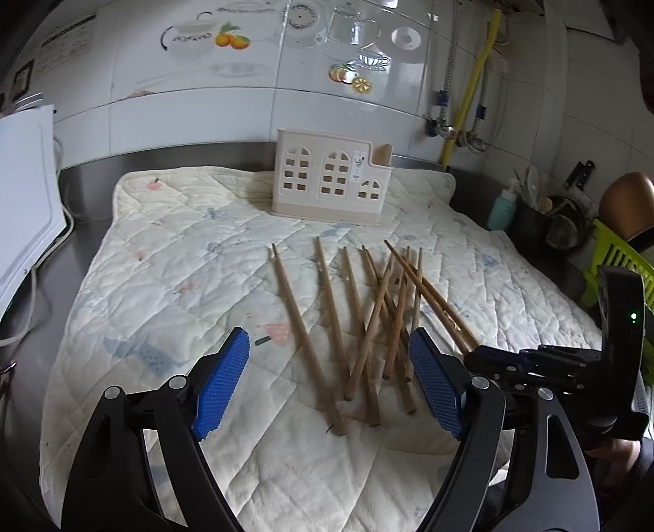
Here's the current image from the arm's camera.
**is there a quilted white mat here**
yes

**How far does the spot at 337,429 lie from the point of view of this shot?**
About 0.143 meters from the camera.

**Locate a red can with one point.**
This image doesn't seem to have a red can in it.

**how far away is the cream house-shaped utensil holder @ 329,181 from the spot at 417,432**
~0.353 meters

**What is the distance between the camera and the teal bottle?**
That's 0.541 meters.

